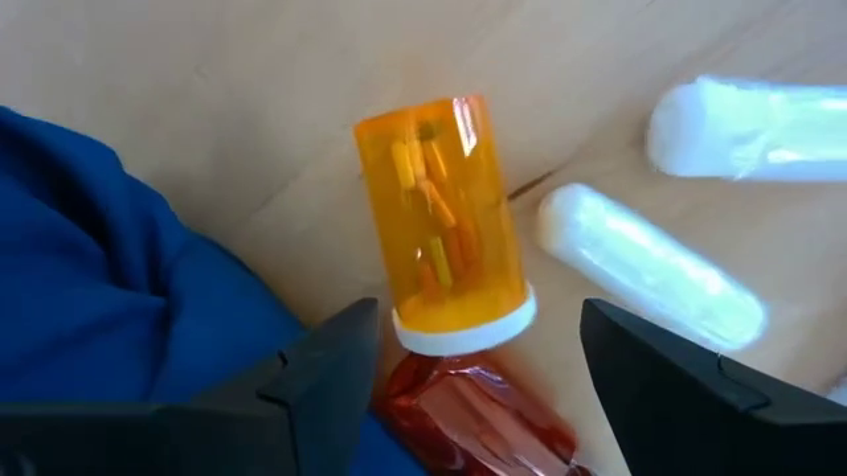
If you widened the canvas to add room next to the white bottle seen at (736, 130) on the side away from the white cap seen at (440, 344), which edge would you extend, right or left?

Right.

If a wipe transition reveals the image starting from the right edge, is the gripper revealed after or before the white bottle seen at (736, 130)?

After.

